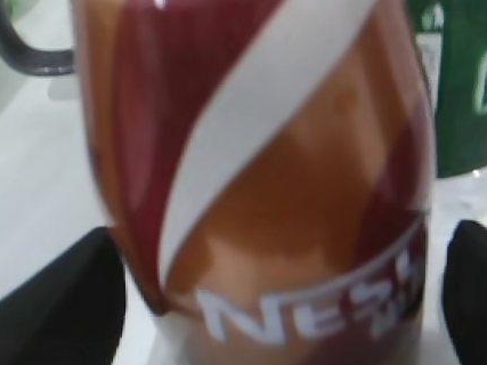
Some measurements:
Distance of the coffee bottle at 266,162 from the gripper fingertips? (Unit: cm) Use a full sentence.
From the fingertips, the distance to the coffee bottle at 266,162 comes to 5.4 cm.
